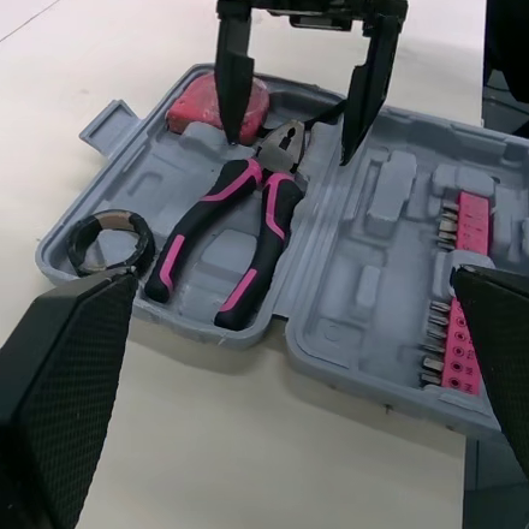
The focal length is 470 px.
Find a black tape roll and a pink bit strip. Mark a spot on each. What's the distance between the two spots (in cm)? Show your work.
Black tape roll: at (125, 221), depth ~ 24.6 cm
Pink bit strip: at (251, 273), depth ~ 22.5 cm
Gap in the image plane ~ 7.1 cm
Depth gap = 24.6 - 22.5 = 2.1 cm
Total distance = sqrt(gap in the image plane**2 + depth gap**2) = sqrt(7.1**2 + 2.1**2) = 7.4 cm
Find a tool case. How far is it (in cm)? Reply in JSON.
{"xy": [363, 267], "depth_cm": 23.9}
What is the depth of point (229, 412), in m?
0.200
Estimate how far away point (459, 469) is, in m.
0.185
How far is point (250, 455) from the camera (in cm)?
18.9
